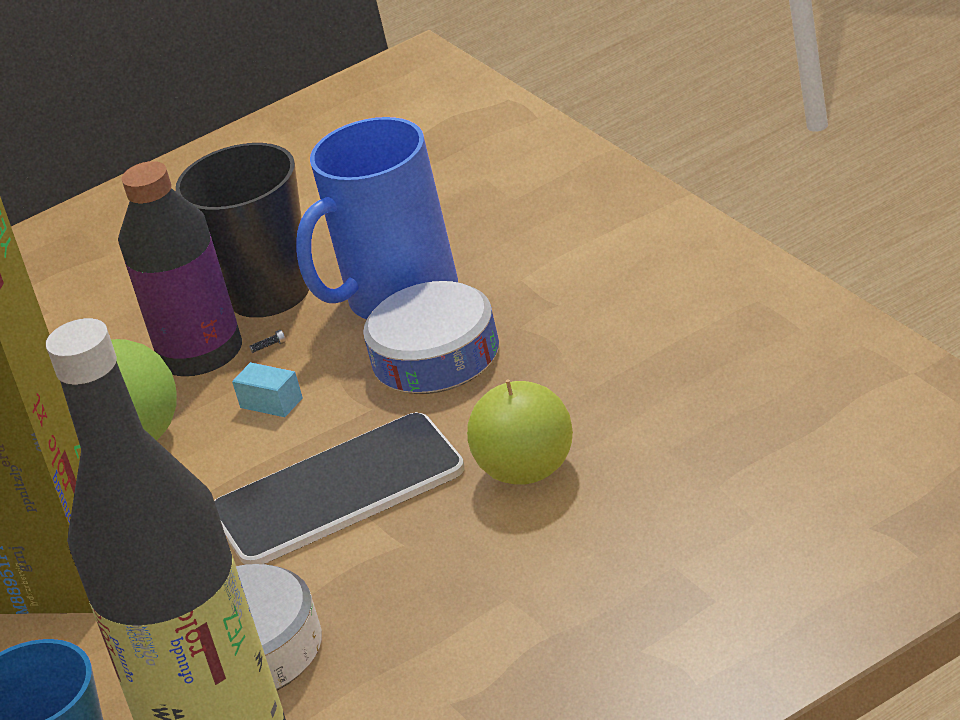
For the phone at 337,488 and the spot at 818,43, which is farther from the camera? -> The spot at 818,43
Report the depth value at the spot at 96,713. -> 1.34 m
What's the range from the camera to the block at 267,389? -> 1.64 m
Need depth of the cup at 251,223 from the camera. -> 1.70 m
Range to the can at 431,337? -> 1.63 m
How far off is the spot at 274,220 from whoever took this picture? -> 1.71 m
